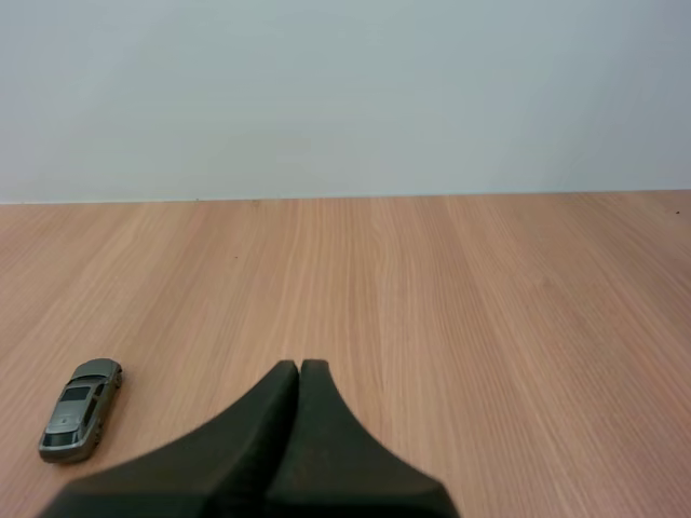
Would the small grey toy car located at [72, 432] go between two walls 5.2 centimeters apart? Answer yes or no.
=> Yes.
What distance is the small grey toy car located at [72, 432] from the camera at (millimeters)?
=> Estimated at 223 millimeters.
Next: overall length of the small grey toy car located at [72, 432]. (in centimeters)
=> Somewhere around 6.5 centimeters.
